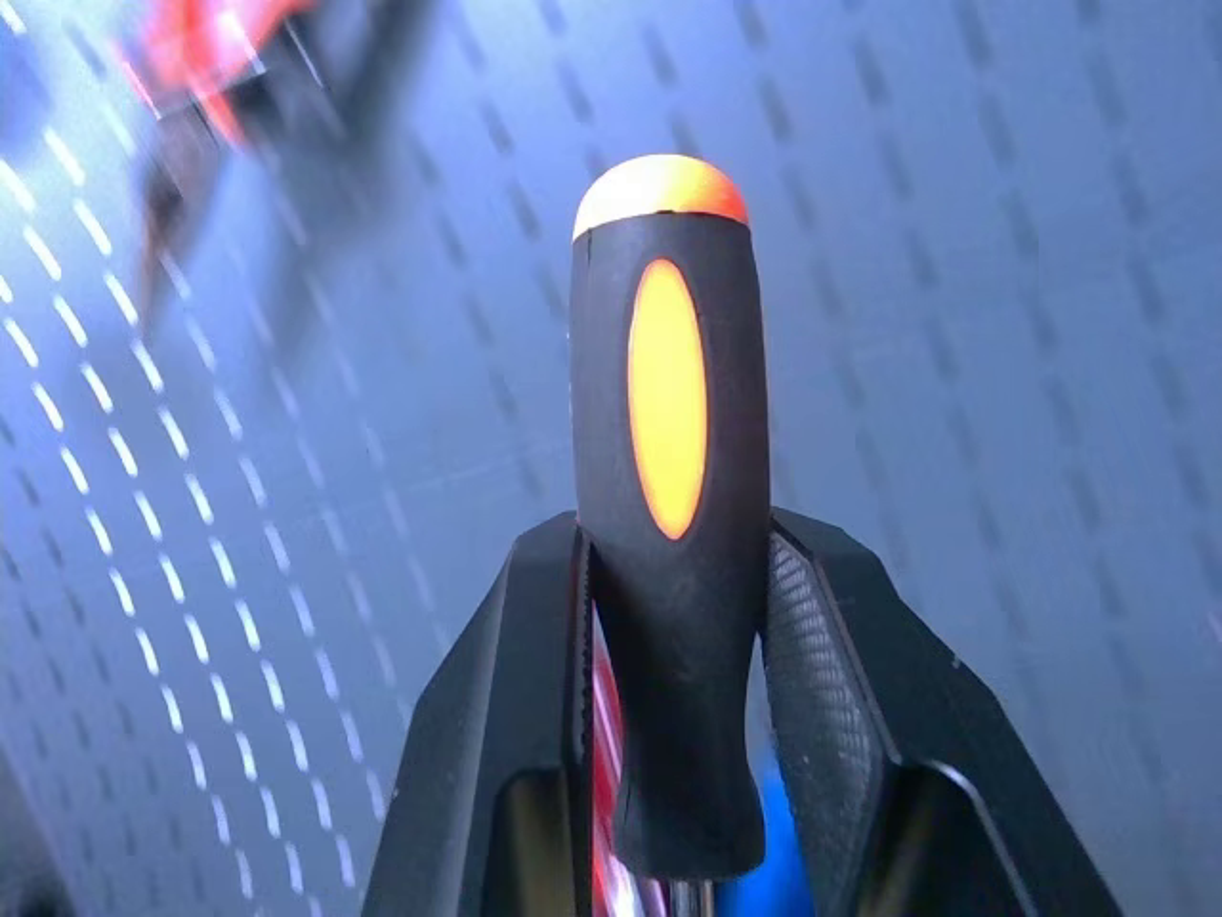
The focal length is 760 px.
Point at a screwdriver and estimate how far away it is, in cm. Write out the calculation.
Position in the image: (669, 478)
Edge pixels: (580, 524), (765, 516)
Span in pixels = √((765 − 580)² + (524 − 516)²) = 185 px
Actual span ≈ 2.1 cm
Distance = focal length × actual span ÷ span in pixels = 760 × 2.1 ÷ 185 = 8.6 cm
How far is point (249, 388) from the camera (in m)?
0.22
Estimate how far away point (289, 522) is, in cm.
22.3
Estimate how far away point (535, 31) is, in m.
0.19
